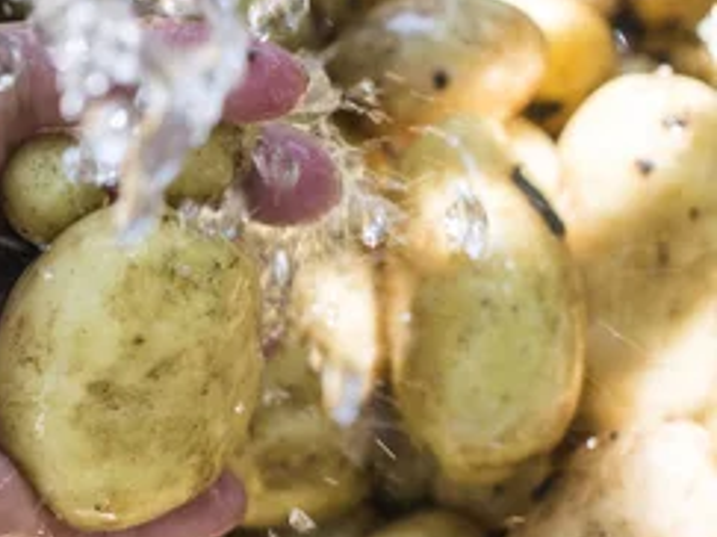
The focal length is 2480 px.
What's the z-distance of the surface at (x=588, y=447) from the camera (cm)? Round it.

48

How far does the camera sit from the potato @ (x=482, y=305) (cm)? Round it.

47

Checking: how far is the surface at (x=264, y=455) from my camera right now (cm)? Round it.

49

Along the viewing direction, how far away is the surface at (x=101, y=63) (cm)? Round it.

45

How far is the surface at (x=84, y=470) from me, looking through this camera (cm)? Round it.

43

Next, the distance between the potato @ (x=482, y=305) and the surface at (x=101, y=63). Give it in cm. Round it.

9

what is distance between the surface at (x=84, y=470) and the surface at (x=588, y=447)
Give it in cm. Round it.

11

